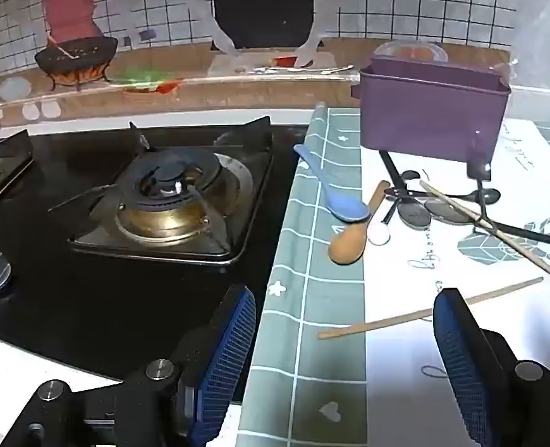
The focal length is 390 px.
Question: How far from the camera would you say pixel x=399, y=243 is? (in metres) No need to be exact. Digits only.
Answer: 0.35

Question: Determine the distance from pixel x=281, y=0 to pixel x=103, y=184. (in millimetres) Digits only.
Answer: 368

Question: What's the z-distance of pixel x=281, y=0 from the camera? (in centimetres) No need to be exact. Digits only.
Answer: 52

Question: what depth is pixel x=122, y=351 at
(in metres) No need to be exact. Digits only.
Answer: 0.28

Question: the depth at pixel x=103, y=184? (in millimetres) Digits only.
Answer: 475

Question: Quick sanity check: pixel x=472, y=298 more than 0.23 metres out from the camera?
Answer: yep

